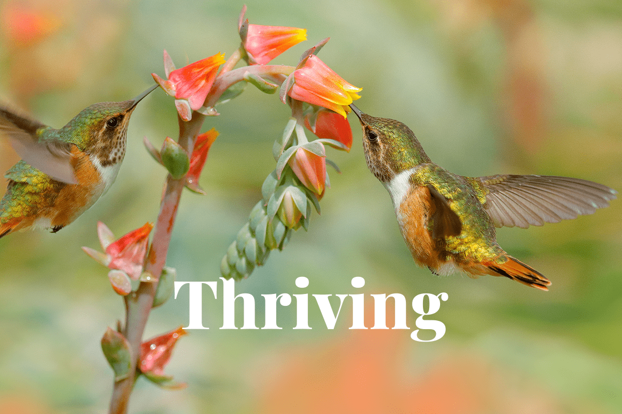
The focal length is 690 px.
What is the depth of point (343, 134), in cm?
18.5
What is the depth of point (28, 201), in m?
0.198
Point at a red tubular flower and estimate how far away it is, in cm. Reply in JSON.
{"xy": [323, 87], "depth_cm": 16.9}
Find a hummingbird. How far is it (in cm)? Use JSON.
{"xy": [467, 205], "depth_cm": 21.4}
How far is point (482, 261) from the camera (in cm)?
21.4
